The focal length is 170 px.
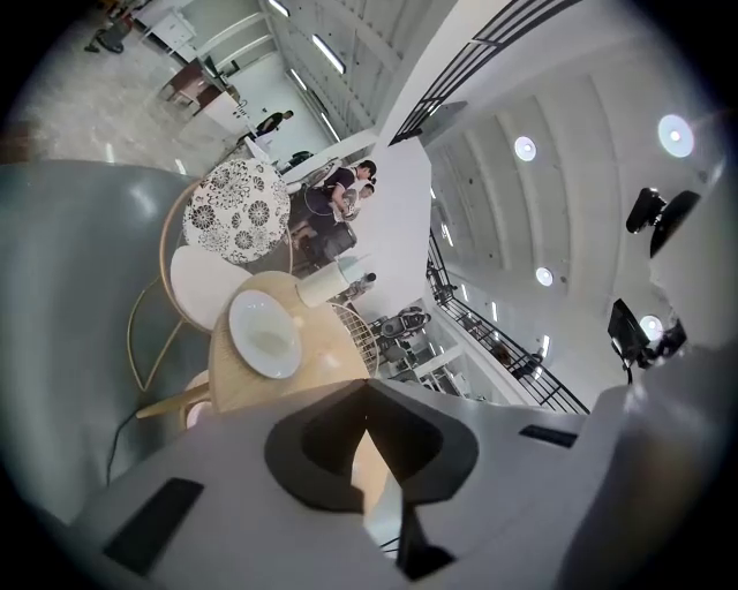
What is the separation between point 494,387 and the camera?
2579mm

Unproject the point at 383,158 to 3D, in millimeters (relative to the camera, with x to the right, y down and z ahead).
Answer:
(371, -2948, 3171)

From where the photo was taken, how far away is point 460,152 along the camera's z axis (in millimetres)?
3792

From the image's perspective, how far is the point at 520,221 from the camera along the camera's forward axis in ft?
11.648

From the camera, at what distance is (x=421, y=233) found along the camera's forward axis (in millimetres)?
3756

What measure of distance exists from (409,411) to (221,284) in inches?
25.77

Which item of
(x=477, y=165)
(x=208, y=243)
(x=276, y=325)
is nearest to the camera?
(x=276, y=325)

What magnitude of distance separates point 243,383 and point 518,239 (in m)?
5.984

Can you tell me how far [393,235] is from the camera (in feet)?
11.961

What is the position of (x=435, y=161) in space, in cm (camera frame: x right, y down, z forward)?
(225.3, -436.8, 465.4)

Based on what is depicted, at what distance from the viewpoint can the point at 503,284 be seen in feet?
15.858

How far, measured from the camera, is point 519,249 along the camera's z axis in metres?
3.941

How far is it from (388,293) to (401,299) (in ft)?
1.307

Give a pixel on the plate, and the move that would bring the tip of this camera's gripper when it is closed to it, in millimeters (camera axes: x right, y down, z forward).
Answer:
[266,334], offset (-162, 8, 138)

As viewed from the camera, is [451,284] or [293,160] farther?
[451,284]

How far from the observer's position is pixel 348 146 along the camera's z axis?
8.011ft

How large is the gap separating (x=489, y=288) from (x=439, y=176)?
13.891 ft

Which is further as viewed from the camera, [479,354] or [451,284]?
[451,284]
